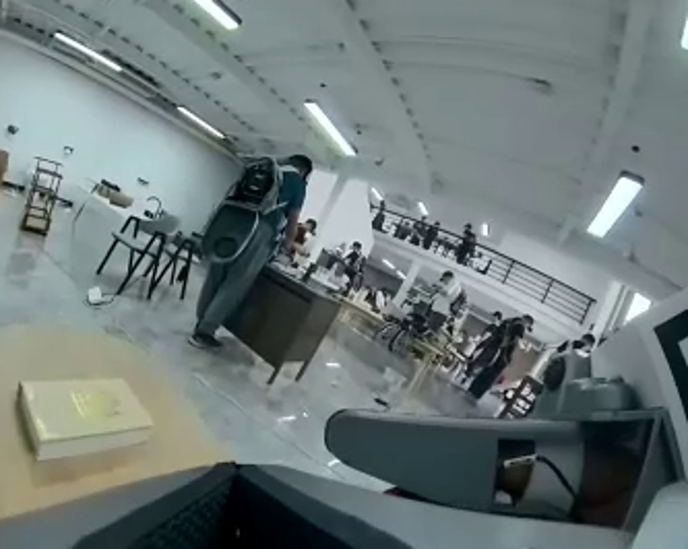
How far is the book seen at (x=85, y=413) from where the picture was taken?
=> 14.2 in from the camera.
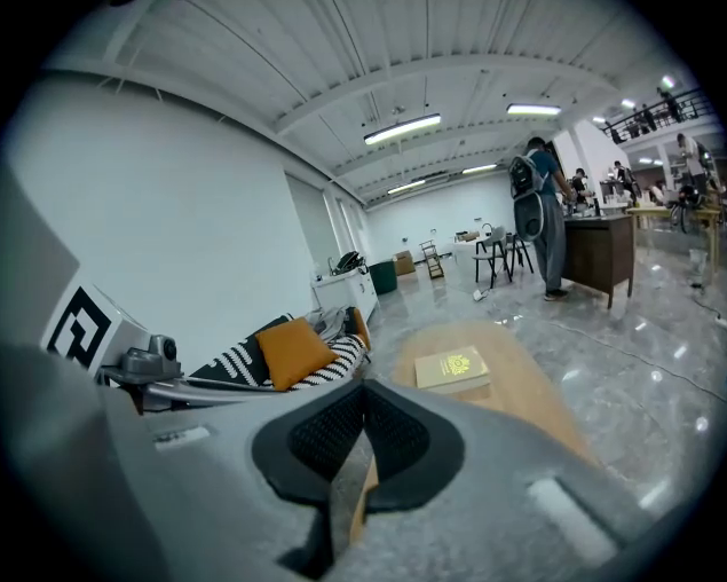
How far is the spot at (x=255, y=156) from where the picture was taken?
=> 56.9 in from the camera.
